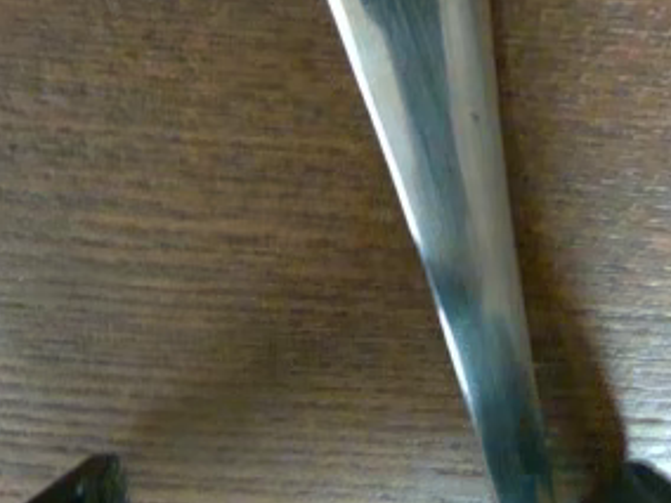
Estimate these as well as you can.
### At what distance from the camera does the spot at (142, 90) appear? Use a full sentence.
The camera sees the spot at (142, 90) at a depth of 8.9 centimetres.

### Give the 3D distance separating the spot at (147, 331) and the spot at (388, 251). Use a full sentence.
The distance separating the spot at (147, 331) and the spot at (388, 251) is roughly 3.1 centimetres.

### depth from camera for the spot at (74, 487)
Use a full sentence.
The z-distance from the camera to the spot at (74, 487) is 8.3 centimetres.

